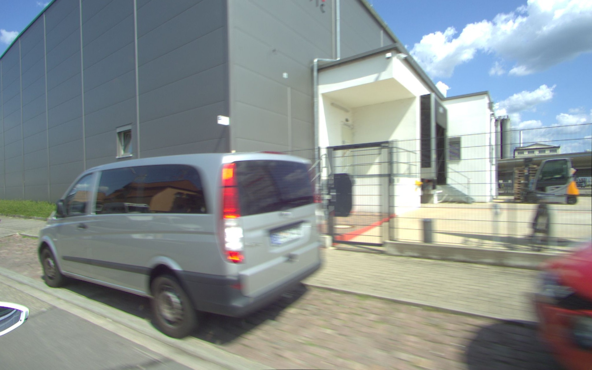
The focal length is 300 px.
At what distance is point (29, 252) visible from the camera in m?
7.70

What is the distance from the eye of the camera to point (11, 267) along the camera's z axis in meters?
6.26

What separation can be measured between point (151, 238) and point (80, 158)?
14.6 meters

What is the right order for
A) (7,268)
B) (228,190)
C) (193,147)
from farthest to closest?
(193,147) → (7,268) → (228,190)

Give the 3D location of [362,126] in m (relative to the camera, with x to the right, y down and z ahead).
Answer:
(3.09, -2.88, 14.13)

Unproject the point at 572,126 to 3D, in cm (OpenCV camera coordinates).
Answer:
(402, -89, 441)

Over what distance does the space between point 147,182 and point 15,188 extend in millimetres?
25962

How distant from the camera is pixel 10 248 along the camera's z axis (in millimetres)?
8303

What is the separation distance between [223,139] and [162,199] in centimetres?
405

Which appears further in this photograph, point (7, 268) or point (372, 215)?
point (372, 215)

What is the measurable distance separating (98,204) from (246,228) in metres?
2.48

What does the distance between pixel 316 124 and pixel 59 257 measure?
913 cm

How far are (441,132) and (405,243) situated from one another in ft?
34.4

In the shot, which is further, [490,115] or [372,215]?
[490,115]

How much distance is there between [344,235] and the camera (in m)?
6.65

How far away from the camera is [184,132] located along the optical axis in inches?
380

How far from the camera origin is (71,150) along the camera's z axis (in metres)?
15.3

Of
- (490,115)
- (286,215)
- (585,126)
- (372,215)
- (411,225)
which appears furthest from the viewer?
(490,115)

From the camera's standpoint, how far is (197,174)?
2.96 m

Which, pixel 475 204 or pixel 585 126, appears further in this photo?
pixel 475 204

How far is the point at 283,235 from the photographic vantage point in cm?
337

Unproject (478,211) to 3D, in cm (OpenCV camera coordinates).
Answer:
(656, 74, 1092)

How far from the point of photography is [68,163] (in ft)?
51.3
